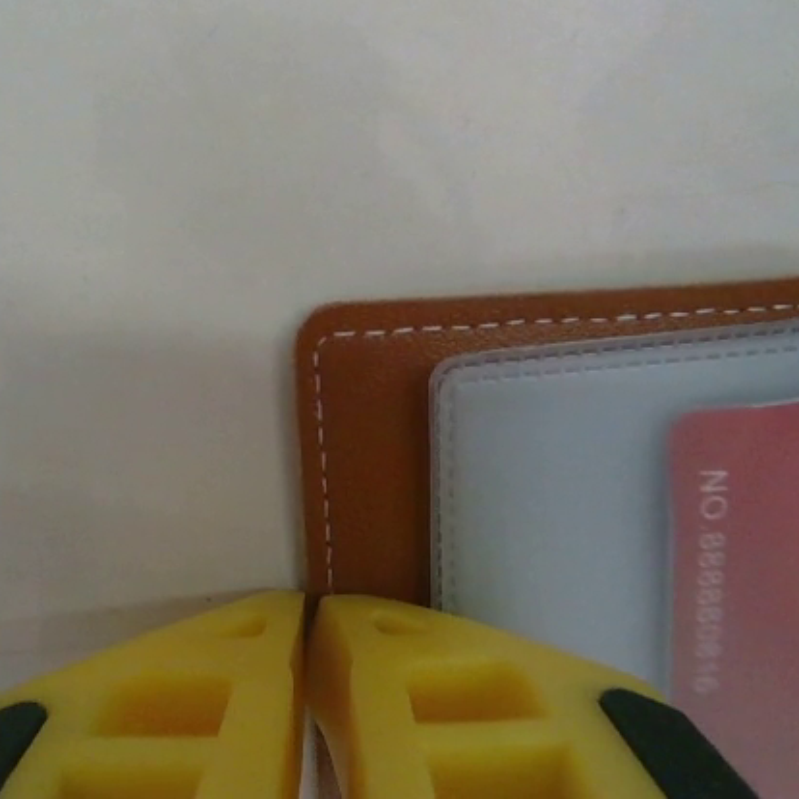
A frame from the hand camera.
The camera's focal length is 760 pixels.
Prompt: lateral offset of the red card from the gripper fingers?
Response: Best guess: 5.4 cm to the right.

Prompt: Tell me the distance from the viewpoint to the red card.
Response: Roughly 8.6 cm.

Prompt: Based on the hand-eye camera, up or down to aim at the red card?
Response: Up in the wrist-cam view.

